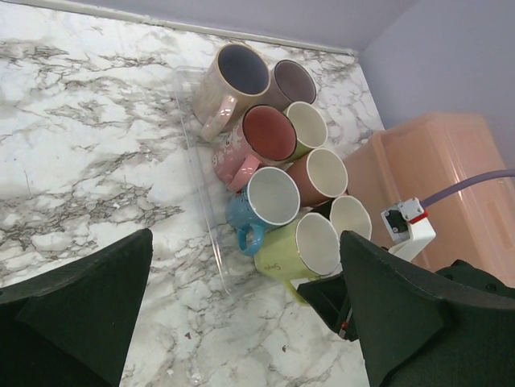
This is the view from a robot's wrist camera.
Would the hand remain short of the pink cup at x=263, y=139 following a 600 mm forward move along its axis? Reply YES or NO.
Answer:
NO
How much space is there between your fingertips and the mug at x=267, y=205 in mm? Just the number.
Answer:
292
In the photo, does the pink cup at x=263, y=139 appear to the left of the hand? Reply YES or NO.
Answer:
NO
